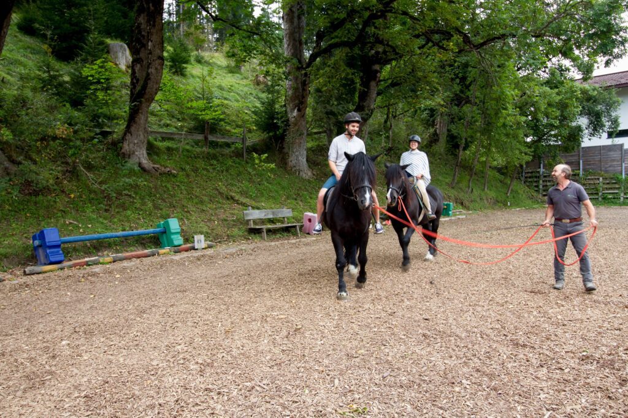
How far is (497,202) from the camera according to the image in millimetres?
24984

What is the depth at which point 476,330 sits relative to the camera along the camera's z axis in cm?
455

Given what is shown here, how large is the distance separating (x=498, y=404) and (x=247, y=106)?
2096 cm

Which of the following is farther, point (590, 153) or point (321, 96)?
point (590, 153)

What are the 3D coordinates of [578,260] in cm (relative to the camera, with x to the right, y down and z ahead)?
(388, 76, 610)

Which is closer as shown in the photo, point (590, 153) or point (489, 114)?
point (489, 114)

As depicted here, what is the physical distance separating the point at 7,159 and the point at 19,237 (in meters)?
3.02

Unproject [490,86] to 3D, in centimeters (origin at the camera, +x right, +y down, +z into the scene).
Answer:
(779, -541, 1830)

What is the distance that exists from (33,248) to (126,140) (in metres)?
5.12

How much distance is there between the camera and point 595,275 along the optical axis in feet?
22.8

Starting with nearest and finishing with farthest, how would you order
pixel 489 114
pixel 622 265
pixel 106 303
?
pixel 106 303 < pixel 622 265 < pixel 489 114

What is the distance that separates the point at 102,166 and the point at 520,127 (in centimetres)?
2045

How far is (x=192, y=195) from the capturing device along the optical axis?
44.3 feet

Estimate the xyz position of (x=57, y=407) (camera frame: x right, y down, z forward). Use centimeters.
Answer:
(-205, 159, 333)

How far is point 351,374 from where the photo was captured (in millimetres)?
3705

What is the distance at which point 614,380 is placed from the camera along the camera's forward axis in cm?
340

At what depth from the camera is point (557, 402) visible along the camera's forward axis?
3.17 m

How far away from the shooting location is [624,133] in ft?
101

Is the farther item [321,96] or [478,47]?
[321,96]

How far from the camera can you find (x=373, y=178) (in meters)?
5.69

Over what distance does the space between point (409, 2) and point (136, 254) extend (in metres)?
10.9

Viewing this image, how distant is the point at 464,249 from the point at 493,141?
46.4 ft

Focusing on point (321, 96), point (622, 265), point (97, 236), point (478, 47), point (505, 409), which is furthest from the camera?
point (321, 96)
